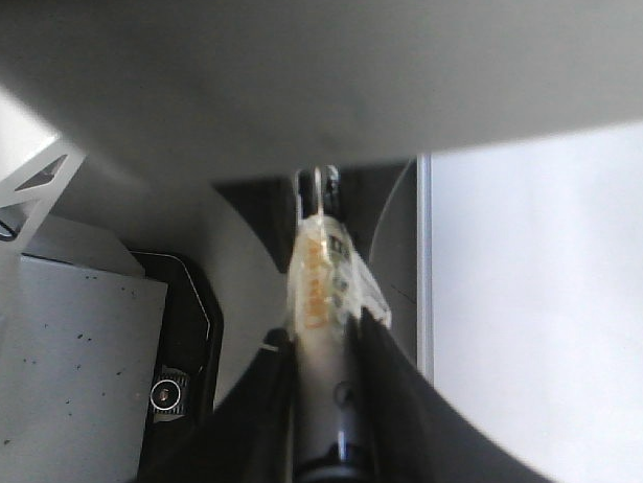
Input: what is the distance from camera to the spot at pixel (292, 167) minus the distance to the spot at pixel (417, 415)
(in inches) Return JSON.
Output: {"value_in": 1.6}
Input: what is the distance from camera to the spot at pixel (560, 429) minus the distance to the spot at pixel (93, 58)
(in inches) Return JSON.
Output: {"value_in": 10.1}
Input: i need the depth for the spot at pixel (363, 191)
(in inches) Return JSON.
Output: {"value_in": 5.5}
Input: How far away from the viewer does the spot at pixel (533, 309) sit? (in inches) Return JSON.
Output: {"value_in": 14.9}
